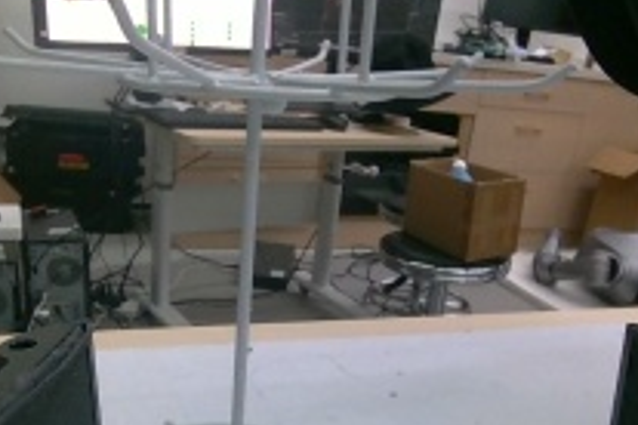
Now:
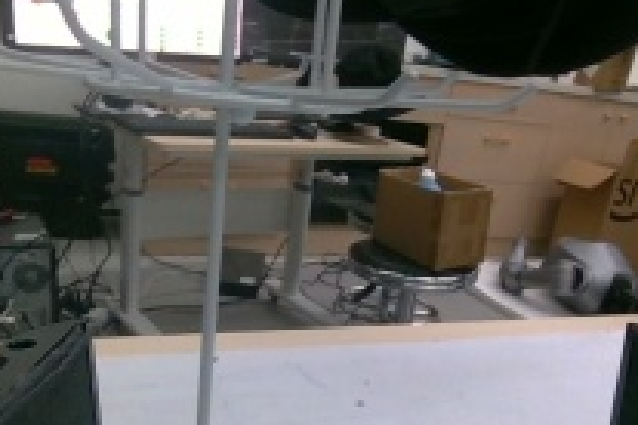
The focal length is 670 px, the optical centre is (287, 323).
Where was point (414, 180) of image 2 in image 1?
[445, 171]
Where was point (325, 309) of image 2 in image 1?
[355, 301]
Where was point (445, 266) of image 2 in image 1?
[477, 257]
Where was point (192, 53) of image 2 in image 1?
[223, 47]
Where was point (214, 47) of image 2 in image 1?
[244, 40]
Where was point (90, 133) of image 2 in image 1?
[121, 128]
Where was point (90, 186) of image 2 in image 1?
[122, 180]
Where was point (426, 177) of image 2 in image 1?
[458, 167]
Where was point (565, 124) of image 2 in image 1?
[600, 112]
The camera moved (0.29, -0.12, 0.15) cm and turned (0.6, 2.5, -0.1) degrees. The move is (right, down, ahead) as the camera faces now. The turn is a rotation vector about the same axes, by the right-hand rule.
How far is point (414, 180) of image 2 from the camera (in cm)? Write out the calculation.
Same point in image 1: (445, 171)
Lens distortion: small
With the camera's turn undone = (445, 171) rotated by (-0.6, -2.5, 0.1) degrees = (414, 180)
Parallax in x = 414 − 414 = 0 px, too small to triangulate
Depth ≈ 154.3 cm
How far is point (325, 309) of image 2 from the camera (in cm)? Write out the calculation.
Same point in image 1: (355, 301)
Lens distortion: small
With the camera's turn undone = (355, 301) rotated by (-0.6, -2.5, 0.1) degrees = (326, 308)
Parallax in x = 326 − 325 = 1 px, too small to triangulate
Depth ≈ 228.0 cm
